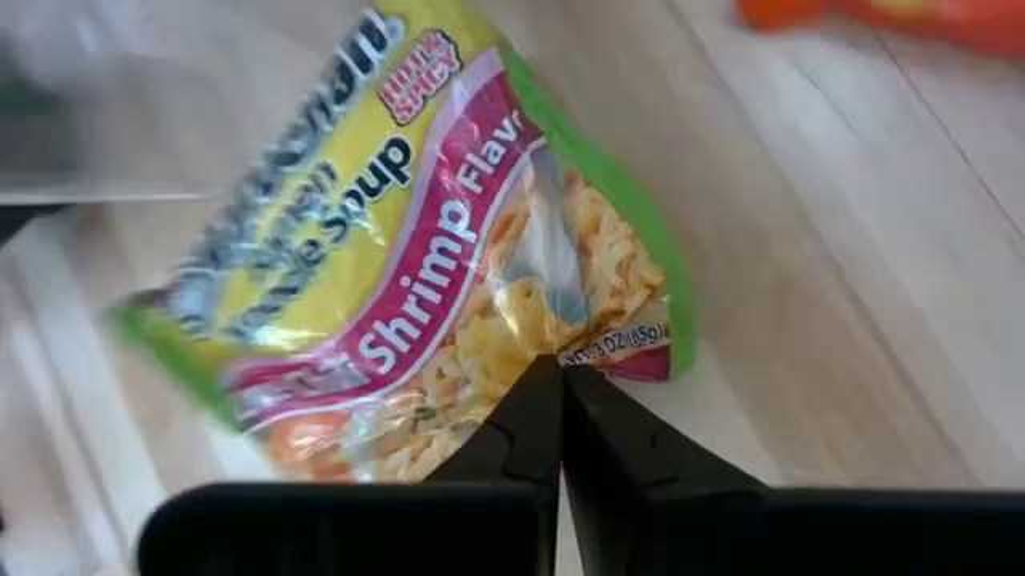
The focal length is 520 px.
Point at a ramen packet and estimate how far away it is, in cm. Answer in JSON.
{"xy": [436, 245], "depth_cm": 11.4}
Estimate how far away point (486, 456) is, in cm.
6.4
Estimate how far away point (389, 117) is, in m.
0.11
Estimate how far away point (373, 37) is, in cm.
11.2
